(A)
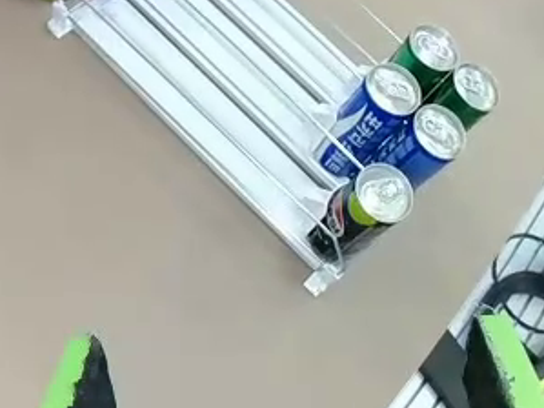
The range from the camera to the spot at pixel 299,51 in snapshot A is 28.0 inches.
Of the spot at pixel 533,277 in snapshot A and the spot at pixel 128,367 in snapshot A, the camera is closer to the spot at pixel 128,367 in snapshot A.
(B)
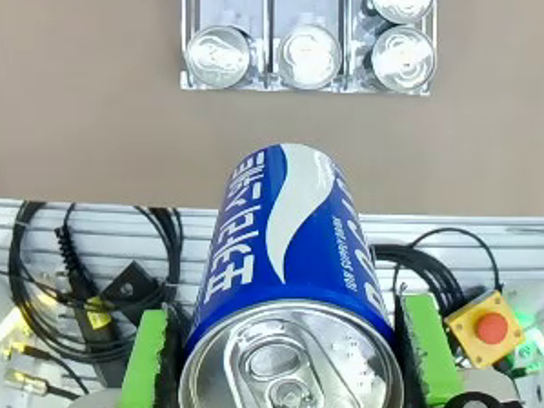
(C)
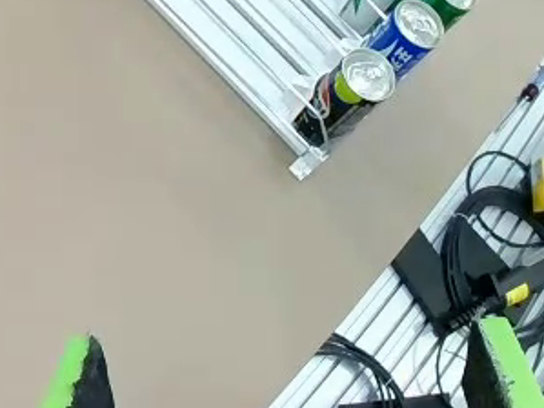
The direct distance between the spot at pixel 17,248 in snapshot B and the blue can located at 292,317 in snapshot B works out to 30.3 inches.
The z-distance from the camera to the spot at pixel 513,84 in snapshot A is 31.6 inches.
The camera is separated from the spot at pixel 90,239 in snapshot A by 22.5 inches.
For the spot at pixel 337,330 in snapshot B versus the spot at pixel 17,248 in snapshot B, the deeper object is the spot at pixel 17,248 in snapshot B.
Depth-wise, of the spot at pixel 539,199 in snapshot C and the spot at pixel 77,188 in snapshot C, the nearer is the spot at pixel 77,188 in snapshot C.
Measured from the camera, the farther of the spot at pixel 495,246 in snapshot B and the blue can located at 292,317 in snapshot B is the spot at pixel 495,246 in snapshot B.
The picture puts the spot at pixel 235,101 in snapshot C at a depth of 25.6 inches.
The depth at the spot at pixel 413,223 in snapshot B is 32.2 inches.
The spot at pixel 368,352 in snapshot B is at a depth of 5.4 inches.
